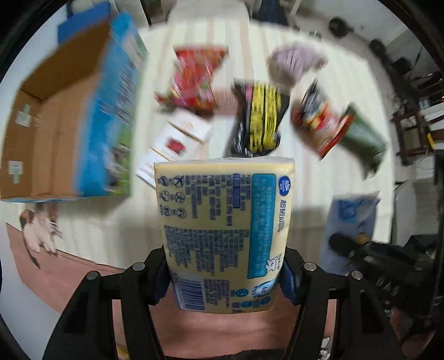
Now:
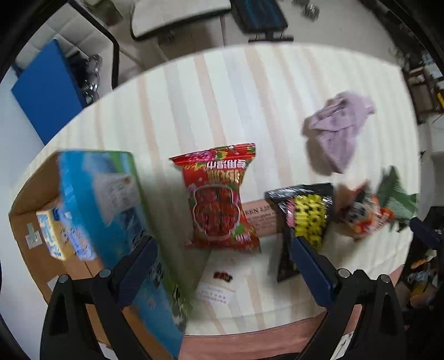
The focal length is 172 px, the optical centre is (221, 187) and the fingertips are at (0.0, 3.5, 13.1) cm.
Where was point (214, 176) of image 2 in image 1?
[198, 55]
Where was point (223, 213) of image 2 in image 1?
[196, 75]
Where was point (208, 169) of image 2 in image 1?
[195, 51]
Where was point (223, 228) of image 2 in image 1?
[192, 83]
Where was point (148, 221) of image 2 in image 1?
[136, 84]
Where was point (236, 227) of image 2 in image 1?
[202, 81]
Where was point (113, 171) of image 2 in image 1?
[137, 41]
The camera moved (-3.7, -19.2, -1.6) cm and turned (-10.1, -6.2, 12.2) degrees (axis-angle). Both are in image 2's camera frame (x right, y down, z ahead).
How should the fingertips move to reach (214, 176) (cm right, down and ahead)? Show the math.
In image 1: (198, 55)
Lens distortion: too large to triangulate
Depth by eye ≈ 17.2 cm
Right of the camera = (x - centre x) × depth / focal length = (214 - 221) × 17.2 / 172 = -0.7 cm
Down from the camera = (y - centre y) × depth / focal length = (176 - 187) × 17.2 / 172 = -1.1 cm
From the fingertips = (right, down, depth) - fingertips = (-0.7, -1.1, 17.2) - (0.0, 3.5, 13.1) = (-0.7, -4.6, 4.1) cm
Between the fingers? no
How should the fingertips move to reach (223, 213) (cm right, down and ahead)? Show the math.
In image 1: (196, 75)
Lens distortion: too large to triangulate
Depth by eye ≈ 17.9 cm
Right of the camera = (x - centre x) × depth / focal length = (223 - 221) × 17.9 / 172 = 0.2 cm
Down from the camera = (y - centre y) × depth / focal length = (213 - 187) × 17.9 / 172 = 2.7 cm
From the fingertips = (right, down, depth) - fingertips = (0.2, 2.7, 17.9) - (0.0, 3.5, 13.1) = (0.2, -0.8, 4.8) cm
Between the fingers? no
